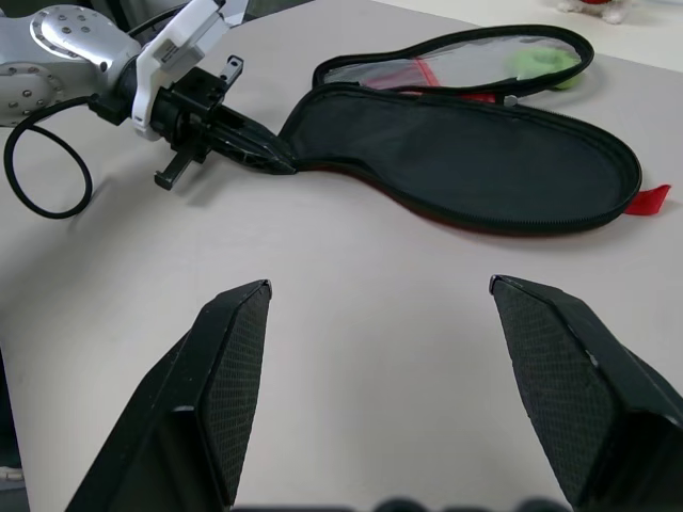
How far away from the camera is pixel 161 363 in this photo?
0.07m

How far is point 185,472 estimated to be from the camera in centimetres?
6.2

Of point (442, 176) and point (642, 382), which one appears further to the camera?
point (442, 176)

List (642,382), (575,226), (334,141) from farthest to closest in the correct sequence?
(334,141) → (575,226) → (642,382)

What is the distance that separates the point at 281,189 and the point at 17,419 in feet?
0.73

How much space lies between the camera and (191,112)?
314 mm

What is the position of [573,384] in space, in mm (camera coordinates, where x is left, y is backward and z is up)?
(-40, -69, -21)

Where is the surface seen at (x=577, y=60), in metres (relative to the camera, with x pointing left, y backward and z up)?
(-0.231, -0.397, 0.187)

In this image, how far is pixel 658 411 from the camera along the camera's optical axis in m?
0.06

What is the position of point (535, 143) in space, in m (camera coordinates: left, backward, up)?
(-0.152, -0.319, 0.086)

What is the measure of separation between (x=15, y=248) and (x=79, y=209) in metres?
0.05

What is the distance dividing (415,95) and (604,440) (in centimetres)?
36.1

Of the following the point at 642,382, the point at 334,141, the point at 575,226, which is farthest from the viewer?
the point at 334,141

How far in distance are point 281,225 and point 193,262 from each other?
2.65 inches

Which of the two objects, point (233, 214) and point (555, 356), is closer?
point (555, 356)

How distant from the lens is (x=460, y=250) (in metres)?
0.27

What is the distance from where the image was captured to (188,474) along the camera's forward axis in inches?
2.47

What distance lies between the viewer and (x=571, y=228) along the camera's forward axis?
0.835 feet

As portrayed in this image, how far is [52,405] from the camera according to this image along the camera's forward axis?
0.745 feet

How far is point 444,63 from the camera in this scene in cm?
43.8

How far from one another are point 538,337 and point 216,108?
0.31 m

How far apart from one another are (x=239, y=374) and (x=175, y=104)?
0.943 ft

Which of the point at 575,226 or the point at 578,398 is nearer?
the point at 578,398
